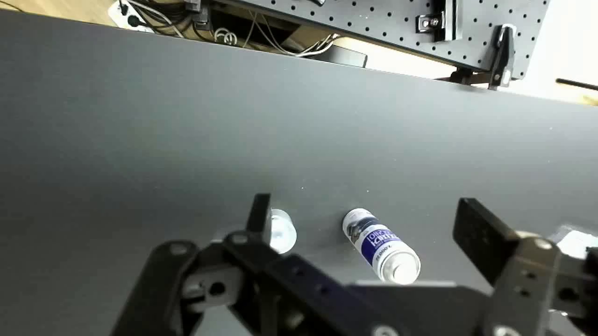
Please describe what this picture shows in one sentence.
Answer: A black robotic gripper is positioned above a dark grey surface on which a white and blue cylindrical container lies, with cables and a perforated metal plate visible beyond the far edge.
Where along the depth axis is point <477, 191>, counting from the camera?
Answer: About 671 millimetres.
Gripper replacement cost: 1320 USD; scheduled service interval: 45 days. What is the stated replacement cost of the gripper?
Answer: 1320 USD
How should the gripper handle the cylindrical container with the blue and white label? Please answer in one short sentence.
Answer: It should grip the container gently across its sides, as it lies on its side and may roll.
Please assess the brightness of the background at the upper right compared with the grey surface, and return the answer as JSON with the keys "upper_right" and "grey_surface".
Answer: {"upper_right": "very bright", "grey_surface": "darker"}
